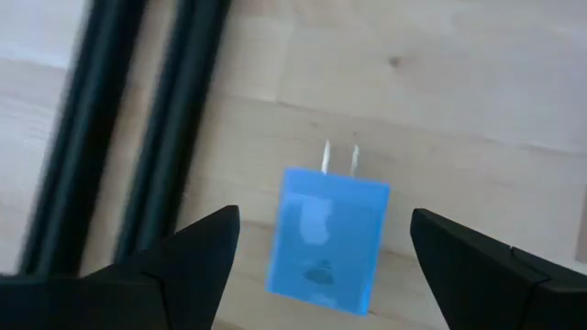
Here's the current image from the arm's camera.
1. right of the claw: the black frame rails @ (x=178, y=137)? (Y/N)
N.
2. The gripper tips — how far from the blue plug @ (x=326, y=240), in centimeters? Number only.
2.3
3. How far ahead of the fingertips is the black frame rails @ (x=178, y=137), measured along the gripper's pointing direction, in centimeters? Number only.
5.7
